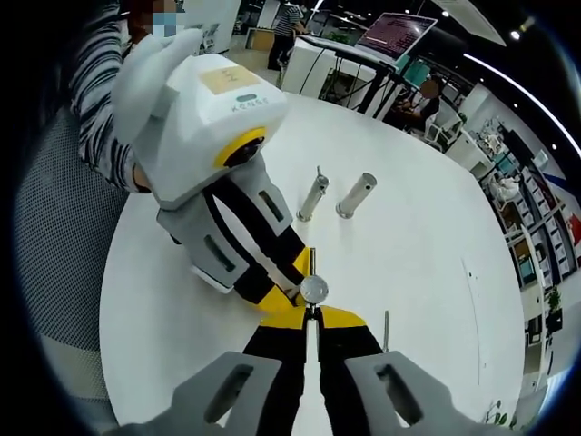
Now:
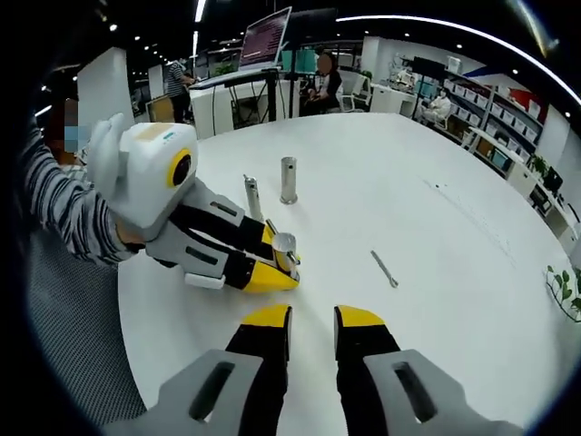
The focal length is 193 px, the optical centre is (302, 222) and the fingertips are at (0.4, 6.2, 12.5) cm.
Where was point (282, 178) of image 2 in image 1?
[352, 190]
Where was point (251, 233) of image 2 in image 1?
[287, 248]
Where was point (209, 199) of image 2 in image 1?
[261, 185]
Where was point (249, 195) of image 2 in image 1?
[311, 192]
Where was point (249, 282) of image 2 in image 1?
[257, 303]
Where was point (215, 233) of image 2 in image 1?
[249, 227]
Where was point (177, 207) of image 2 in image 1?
[218, 180]
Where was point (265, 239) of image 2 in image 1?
[297, 264]
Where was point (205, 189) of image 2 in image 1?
[263, 171]
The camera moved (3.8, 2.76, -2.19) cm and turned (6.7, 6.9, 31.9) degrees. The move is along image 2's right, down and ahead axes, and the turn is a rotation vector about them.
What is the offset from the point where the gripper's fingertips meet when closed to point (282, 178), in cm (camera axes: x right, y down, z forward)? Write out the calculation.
In image 1: (352, 190)
Lens distortion: small
Corrected for the turn = (352, 190) rotated by (-6.7, -6.9, -31.9) degrees = (311, 198)
Parallax in x = 311 − 282 = 29 px
Pixels from centre = 311 − 302 = 9 px
Depth = (focal length × move right − pixels from centre × move ahead) / parallax = (193 × 3.8 − 9 × (-2.19)) / 29 = (733.4 − (-19.71)) / 29 = 753.11 / 29 = 26.0 cm
Right of the camera = (x − centre x) × depth / focal length = (282 − 302) × 26.0 / 193 = -2.7 cm
Down from the camera = (y − centre y) × depth / focal length = (178 − 222) × 26.0 / 193 = -5.9 cm
Offset = (right, down, depth) − fingertips = (-2.7, -5.9, 26.0) − (0.4, 6.2, 12.5) = (-3.1, -12.1, 13.5) cm
Is that point where the fingertips would close? no
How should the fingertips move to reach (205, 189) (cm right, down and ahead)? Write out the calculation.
In image 1: (263, 171)
Lens distortion: too large to triangulate
Depth ≈ 16.0 cm
Right of the camera ≈ -8.9 cm
Down from the camera ≈ -3.0 cm
Offset = (right, down, depth) − fingertips = (-8.9, -3.0, 16.0) − (0.4, 6.2, 12.5) = (-9.3, -9.2, 3.5) cm
Is that point where the fingertips would close? no
